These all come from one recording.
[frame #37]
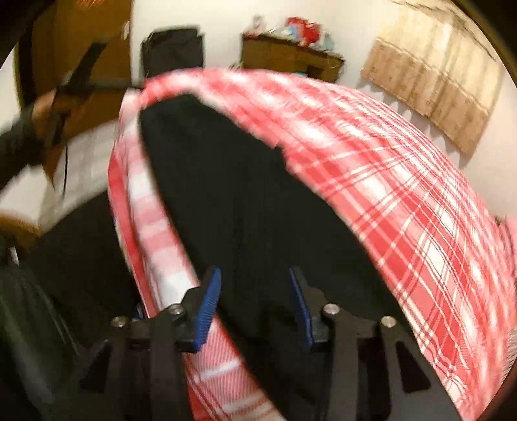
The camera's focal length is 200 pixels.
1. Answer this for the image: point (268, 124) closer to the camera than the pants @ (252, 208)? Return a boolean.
false
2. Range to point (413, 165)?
Point (413, 165) sits about 15.8in away.
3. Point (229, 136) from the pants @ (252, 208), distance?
Close to 5.3in.
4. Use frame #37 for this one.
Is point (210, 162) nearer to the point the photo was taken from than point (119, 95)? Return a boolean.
true
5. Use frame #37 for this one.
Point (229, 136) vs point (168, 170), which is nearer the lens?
Point (168, 170) is the nearer one.
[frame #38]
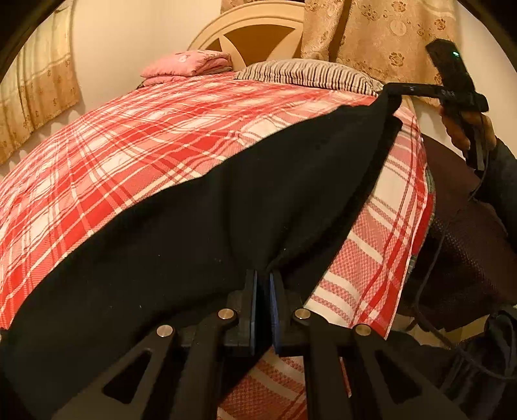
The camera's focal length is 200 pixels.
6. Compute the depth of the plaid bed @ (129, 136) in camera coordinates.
Roughly 11.9in.
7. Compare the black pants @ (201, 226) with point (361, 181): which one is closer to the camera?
That's the black pants @ (201, 226).
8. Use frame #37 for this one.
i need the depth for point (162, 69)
Its depth is about 49.2in.
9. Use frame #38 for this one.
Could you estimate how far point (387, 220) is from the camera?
About 6.3in from the camera.
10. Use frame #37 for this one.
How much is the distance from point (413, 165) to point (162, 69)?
It's about 75.7in.
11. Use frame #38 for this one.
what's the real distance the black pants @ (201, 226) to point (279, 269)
approx 2.5in
